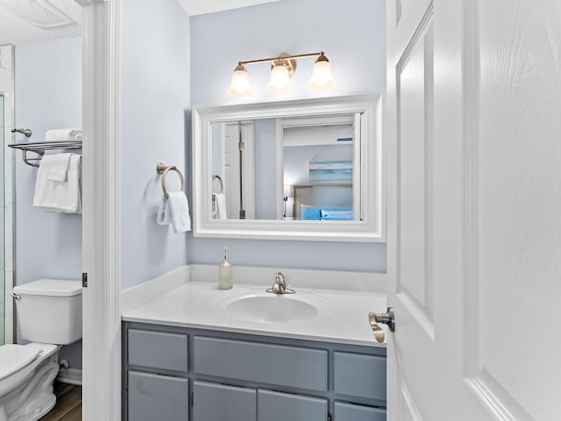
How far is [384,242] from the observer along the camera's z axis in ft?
5.25

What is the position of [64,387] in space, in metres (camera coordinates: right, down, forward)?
(-1.39, 1.14, 2.07)

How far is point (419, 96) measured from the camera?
1.96ft

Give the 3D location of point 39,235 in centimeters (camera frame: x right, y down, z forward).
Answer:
(-154, 16, 205)

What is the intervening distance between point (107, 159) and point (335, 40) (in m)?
1.24

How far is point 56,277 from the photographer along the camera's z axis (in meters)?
2.04

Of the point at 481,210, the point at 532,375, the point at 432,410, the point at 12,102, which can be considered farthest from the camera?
the point at 12,102

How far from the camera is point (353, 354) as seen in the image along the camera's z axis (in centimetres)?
110

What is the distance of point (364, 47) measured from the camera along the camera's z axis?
163cm

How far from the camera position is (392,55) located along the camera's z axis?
0.83 meters

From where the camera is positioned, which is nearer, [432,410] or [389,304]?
[432,410]

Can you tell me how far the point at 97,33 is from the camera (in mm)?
1223

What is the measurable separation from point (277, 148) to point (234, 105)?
335 mm

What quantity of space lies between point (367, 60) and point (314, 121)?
391 millimetres

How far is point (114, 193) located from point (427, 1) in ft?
3.85

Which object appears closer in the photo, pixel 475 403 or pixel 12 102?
pixel 475 403

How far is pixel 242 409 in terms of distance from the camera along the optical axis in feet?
3.87

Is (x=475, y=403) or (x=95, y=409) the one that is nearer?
(x=475, y=403)

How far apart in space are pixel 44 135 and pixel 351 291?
2060 millimetres

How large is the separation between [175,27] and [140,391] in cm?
174

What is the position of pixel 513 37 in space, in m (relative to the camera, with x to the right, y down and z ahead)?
(0.21, -0.16, 0.30)

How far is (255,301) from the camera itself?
62.1 inches

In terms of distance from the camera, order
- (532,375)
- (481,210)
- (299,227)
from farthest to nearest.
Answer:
(299,227) → (481,210) → (532,375)
